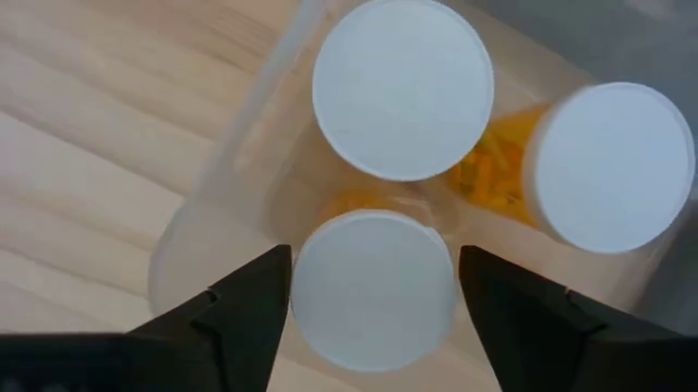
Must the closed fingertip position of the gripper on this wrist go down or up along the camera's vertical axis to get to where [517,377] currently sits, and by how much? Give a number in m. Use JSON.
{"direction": "down", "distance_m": 0.021}

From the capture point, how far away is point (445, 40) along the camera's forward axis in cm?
8.6

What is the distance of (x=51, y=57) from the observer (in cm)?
14.8

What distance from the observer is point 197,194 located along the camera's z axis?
158mm

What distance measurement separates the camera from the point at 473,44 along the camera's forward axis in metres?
0.087

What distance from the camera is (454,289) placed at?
9.8cm

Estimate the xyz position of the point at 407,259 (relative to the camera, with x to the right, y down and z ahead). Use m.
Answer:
(0.016, 0.017, 0.096)

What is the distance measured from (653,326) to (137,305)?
0.184 m

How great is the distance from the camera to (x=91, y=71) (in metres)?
0.150

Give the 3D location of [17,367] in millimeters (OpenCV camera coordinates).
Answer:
(-33, 17, 35)

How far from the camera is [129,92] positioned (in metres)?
0.151

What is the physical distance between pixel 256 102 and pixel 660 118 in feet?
0.455

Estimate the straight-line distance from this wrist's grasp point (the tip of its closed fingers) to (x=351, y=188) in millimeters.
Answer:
58

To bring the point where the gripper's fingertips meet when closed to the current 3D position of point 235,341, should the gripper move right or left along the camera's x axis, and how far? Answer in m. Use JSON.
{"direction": "left", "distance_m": 0.031}

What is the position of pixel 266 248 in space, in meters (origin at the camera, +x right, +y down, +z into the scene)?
(-0.037, 0.024, 0.163)

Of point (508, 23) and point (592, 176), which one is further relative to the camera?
point (508, 23)

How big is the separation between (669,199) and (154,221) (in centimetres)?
18.6

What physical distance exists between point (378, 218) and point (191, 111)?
0.348 ft

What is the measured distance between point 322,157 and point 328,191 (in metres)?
0.016

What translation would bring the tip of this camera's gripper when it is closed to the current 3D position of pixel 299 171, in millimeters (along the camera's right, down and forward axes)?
(-32, -30, 50)

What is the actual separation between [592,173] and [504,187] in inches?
0.99

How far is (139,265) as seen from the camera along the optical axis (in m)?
0.161

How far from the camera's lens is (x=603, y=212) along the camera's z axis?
0.093 metres

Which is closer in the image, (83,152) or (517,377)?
(517,377)
